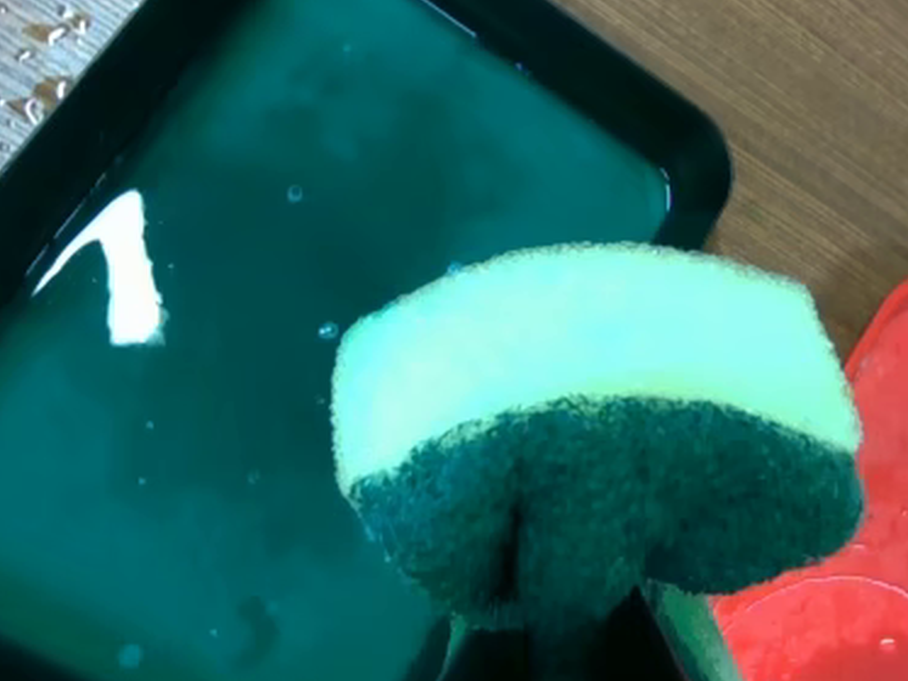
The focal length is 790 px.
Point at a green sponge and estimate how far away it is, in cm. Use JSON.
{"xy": [597, 426], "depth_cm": 7.3}
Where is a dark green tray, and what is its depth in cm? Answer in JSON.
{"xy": [88, 565], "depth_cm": 24.6}
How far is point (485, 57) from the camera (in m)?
0.299
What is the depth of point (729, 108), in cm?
33.2
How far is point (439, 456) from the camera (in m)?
0.071
